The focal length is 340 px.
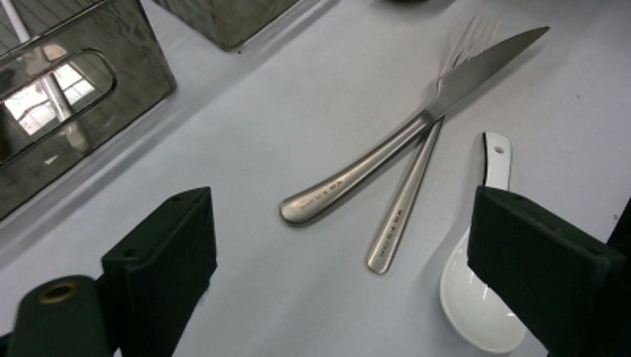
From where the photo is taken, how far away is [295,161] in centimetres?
21.3

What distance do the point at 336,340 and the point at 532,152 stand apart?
0.558 ft

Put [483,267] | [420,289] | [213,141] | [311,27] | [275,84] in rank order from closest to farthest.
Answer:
[483,267] → [420,289] → [213,141] → [275,84] → [311,27]

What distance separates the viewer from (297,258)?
187mm

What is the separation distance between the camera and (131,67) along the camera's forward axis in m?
0.193

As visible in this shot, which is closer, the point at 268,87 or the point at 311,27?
the point at 268,87

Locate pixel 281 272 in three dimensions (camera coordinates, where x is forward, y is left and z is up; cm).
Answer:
(18.4, 1.8, -5.0)

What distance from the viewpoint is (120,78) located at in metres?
0.191

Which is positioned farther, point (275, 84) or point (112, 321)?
point (275, 84)

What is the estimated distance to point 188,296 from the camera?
0.262 feet

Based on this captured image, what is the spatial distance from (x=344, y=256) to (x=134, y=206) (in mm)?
124

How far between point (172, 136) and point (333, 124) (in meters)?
0.103

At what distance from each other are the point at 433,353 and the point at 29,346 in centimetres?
16.8

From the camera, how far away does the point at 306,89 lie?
23.7 cm

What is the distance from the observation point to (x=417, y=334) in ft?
0.565

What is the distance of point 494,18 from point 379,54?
0.105 meters

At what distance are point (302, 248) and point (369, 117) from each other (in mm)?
99

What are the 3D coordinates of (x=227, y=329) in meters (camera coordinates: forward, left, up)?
(0.170, 0.044, -0.076)

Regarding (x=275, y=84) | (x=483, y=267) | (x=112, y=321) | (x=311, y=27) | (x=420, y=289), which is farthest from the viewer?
(x=311, y=27)

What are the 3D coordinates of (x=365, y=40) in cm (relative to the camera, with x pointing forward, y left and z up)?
(25.9, -3.7, 10.4)

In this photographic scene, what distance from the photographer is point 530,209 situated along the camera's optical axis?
0.080 m

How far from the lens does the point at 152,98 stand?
0.720 ft

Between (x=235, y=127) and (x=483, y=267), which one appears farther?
(x=235, y=127)
